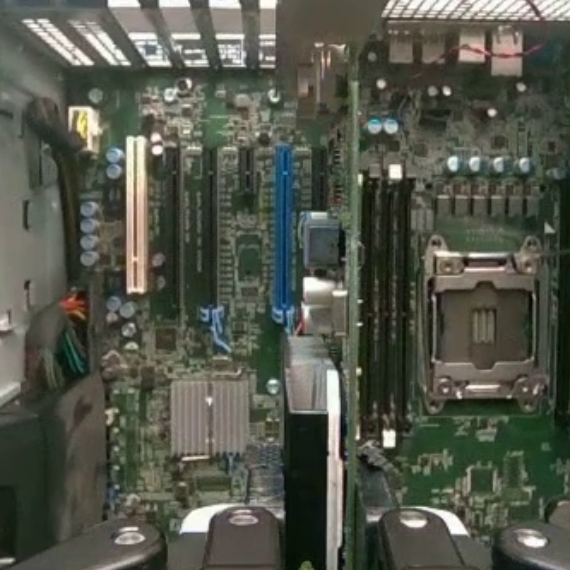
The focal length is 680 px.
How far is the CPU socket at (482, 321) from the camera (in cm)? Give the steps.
True span: about 8.4 cm
Edge pixels: (480, 253), (486, 399)
Span in pixels = sqrt((486 - 480)^2 + (399 - 253)^2) = 146 px
Distance from the camera = focal length * true span / span in pixels = 680 * 8.4 / 146 = 39.1 cm
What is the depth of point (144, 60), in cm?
35.8
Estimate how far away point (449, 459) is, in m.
0.392
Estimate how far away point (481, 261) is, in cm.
38.5
